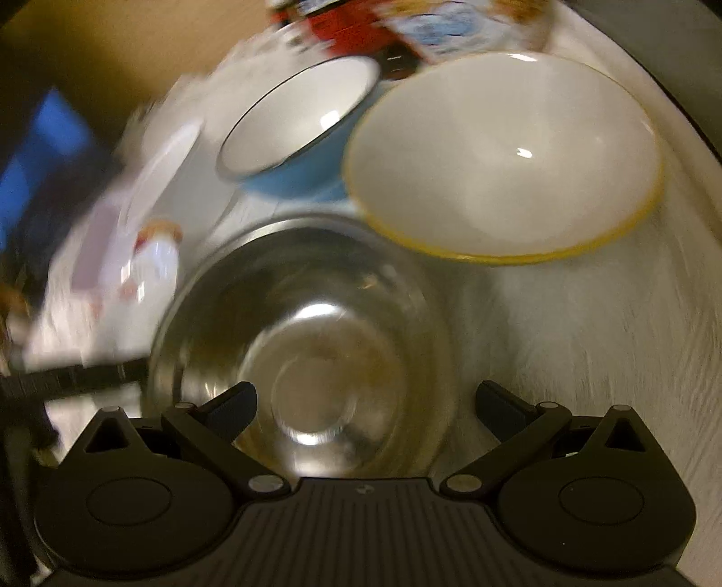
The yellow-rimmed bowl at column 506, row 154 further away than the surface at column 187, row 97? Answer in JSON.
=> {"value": false}
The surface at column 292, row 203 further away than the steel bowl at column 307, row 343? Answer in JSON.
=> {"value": true}
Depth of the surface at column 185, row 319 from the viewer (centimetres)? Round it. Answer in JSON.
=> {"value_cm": 16}
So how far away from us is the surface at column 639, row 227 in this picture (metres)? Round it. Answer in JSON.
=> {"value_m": 0.14}
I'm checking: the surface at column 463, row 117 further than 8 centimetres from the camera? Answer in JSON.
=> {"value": true}
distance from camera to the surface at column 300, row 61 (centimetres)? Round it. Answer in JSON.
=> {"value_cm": 34}
